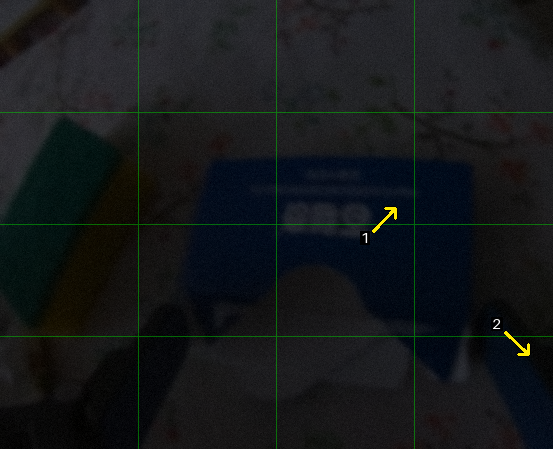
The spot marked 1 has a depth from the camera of 10 centimeters.
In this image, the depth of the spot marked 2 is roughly 7 centimeters.
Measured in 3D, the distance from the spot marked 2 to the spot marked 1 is 5 centimeters.
